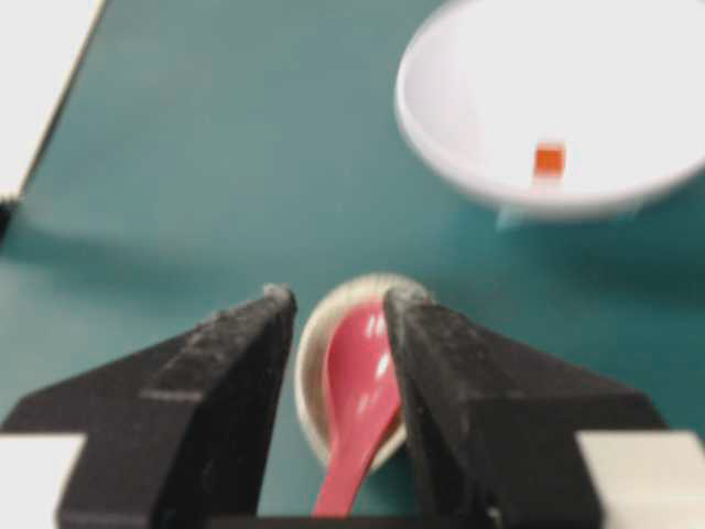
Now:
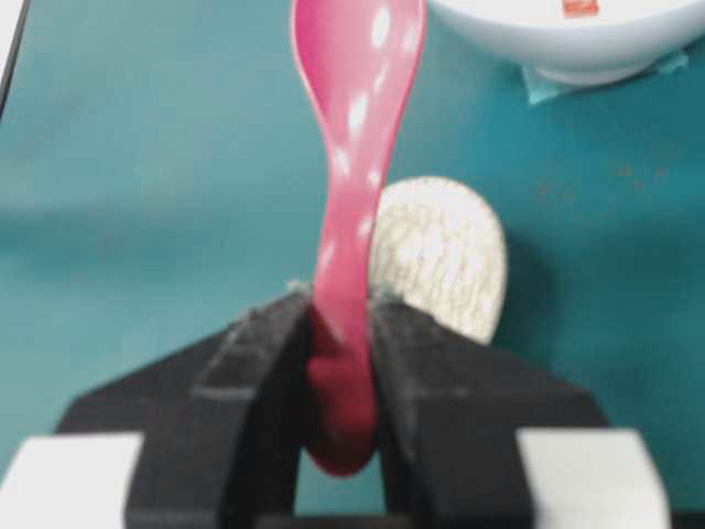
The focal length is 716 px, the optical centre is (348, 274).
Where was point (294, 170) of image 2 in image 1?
[290, 243]
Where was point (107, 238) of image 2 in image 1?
[121, 273]
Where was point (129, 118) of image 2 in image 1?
[160, 163]
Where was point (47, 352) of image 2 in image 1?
[53, 366]
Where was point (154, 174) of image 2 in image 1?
[172, 221]
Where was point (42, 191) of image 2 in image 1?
[74, 216]
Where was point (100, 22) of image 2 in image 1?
[152, 64]
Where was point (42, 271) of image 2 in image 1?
[61, 291]
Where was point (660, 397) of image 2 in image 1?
hidden
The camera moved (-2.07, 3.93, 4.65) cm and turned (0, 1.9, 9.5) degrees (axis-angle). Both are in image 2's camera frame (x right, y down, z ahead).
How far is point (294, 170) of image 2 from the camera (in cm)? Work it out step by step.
In image 1: (290, 243)
Lens distortion: small
Corrected for the turn = (290, 243) rotated by (0, -1.9, -9.5) degrees = (262, 255)
Disparity in y = 255 - 170 = 85 px
Pixels from centre = 255 - 274 = -19 px
Depth = (focal length · move down - pixels from centre · move ahead) / disparity = (716 · 3.93 - (-19) · 4.65) / 85 = (2813.88 - (-88.35)) / 85 = 2902.23 / 85 = 34.1 cm
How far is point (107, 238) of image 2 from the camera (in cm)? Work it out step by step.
In image 1: (121, 273)
Lens distortion: small
Corrected for the turn = (121, 273) rotated by (0, -1.9, -9.5) degrees = (98, 313)
Disparity in y = 313 - 238 = 75 px
Pixels from centre = 313 - 274 = 39 px
Depth = (focal length · move down - pixels from centre · move ahead) / disparity = (716 · 3.93 - 39 · 4.65) / 75 = (2813.88 - 181.35) / 75 = 2632.53 / 75 = 35.1 cm
